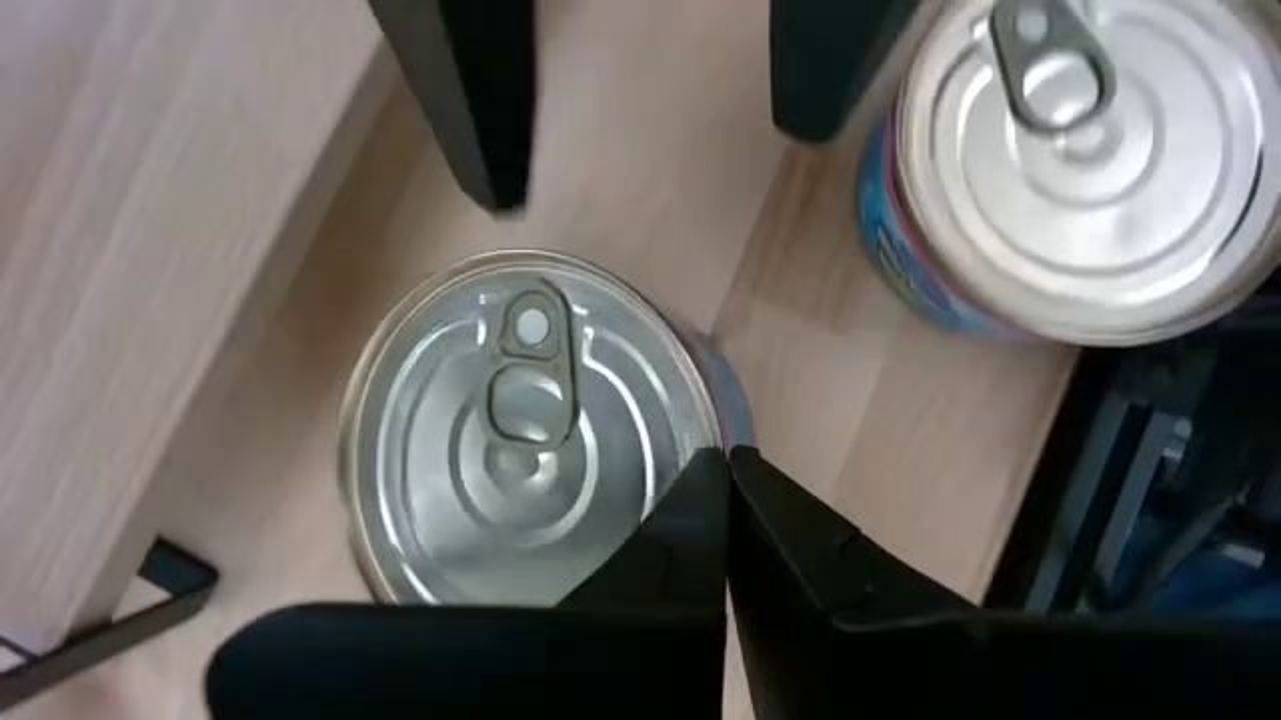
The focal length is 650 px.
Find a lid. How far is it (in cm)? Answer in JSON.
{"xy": [531, 413], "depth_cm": 11.5}
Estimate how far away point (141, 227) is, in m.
0.132
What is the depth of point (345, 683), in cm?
3.6
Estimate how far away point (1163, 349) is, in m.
0.168
